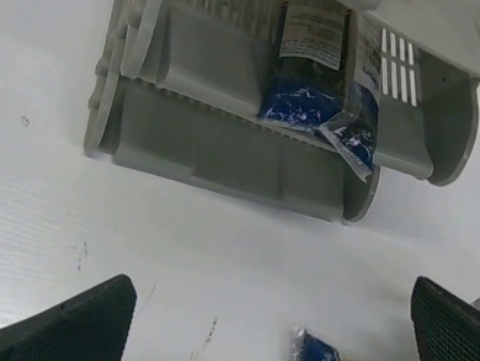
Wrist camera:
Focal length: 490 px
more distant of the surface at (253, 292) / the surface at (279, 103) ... the surface at (253, 292)
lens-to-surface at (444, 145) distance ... 36.1 cm
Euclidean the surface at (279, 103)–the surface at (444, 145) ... 15.0 cm
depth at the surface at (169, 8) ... 30.0 cm
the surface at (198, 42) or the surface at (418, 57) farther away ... the surface at (418, 57)
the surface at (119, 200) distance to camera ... 36.4 cm
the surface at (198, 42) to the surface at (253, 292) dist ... 19.6 cm
